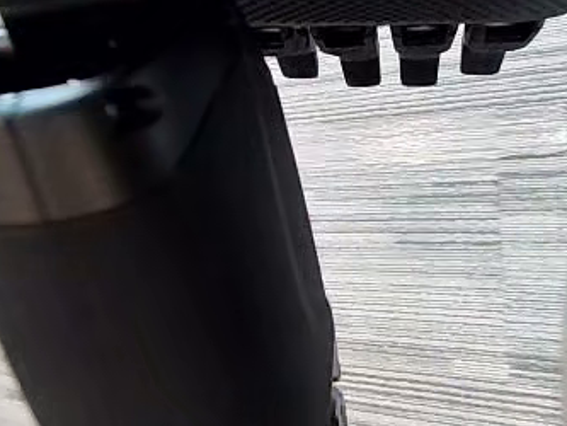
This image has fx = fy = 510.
the surface at <528, 408> observed depth:
53.7 centimeters
estimated depth of the surface at <518, 2>:
6.1 centimeters
the surface at <411, 16> distance from lens:
6.8 centimeters
the surface at <394, 401> z-depth:
61.3 centimeters
viewer distance to the surface at <406, 215>:
61.3 centimeters
depth to the surface at <268, 38>:
8.1 centimeters
the surface at <380, 275> distance from lens:
62.8 centimeters
